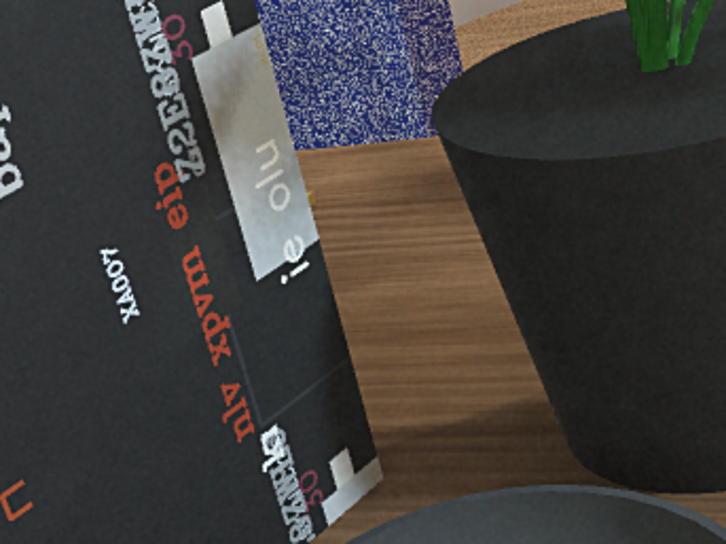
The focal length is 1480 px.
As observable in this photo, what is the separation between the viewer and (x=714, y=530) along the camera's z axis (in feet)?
1.13

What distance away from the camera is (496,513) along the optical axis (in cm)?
37.8

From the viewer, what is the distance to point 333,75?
6.610 ft

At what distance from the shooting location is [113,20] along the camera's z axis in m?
0.36

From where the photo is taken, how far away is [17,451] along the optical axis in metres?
0.35

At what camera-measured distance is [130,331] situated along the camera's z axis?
374 millimetres

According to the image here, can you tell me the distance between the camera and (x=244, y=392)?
407mm

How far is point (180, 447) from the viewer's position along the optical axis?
391 millimetres
